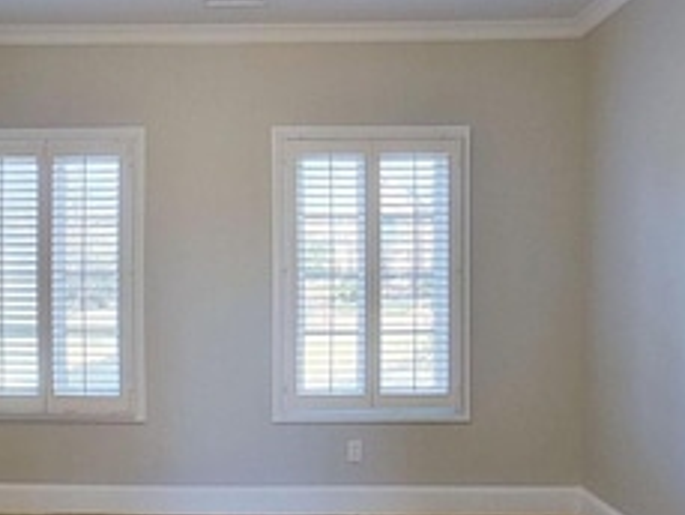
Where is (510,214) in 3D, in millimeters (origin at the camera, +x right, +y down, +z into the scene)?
(915, -239, 4708)

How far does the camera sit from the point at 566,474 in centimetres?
471

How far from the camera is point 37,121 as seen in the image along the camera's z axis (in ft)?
14.7

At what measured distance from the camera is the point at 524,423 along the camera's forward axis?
15.4ft

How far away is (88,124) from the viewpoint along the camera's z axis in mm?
4498

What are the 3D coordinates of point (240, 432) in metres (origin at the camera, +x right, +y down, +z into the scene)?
(-0.59, 0.99, 4.55)

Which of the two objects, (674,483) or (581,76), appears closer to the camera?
(674,483)

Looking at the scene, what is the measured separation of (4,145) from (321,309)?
200cm

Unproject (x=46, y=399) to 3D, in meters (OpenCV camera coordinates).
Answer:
(-1.67, 0.80, 4.43)

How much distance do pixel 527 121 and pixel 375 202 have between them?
3.18 ft

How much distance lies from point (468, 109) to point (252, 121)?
121 cm

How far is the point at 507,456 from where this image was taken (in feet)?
15.4

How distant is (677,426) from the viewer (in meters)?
3.66

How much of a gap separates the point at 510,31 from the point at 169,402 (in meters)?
2.81

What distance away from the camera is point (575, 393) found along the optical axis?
473 centimetres

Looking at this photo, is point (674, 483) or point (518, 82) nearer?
point (674, 483)

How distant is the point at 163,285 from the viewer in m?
4.52

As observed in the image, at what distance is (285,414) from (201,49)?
6.88 ft

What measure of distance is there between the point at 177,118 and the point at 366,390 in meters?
1.85

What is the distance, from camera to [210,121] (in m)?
4.56
